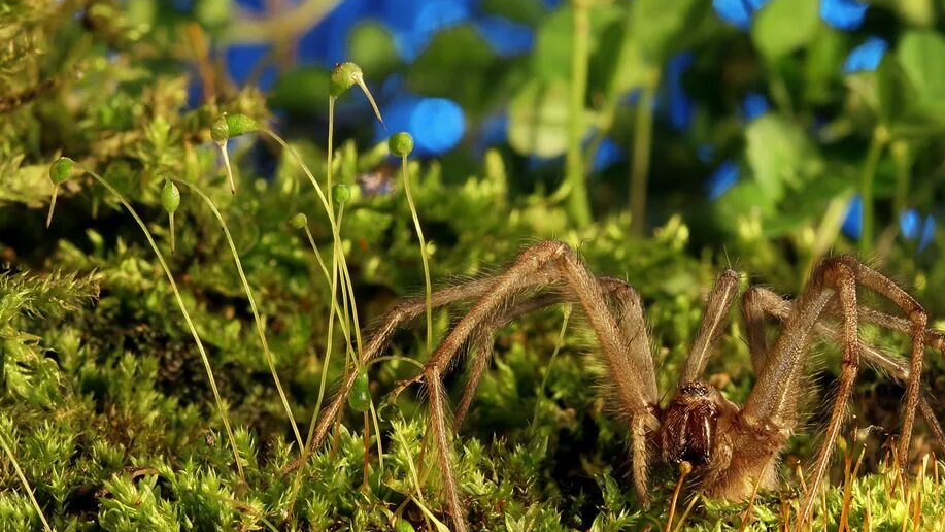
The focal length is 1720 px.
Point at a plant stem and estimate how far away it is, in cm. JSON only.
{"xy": [338, 259], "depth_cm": 14.6}
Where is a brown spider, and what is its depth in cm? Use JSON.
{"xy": [698, 405], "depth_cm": 14.1}
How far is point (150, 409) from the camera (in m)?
0.148
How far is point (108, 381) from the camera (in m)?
0.149
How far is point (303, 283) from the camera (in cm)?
16.2
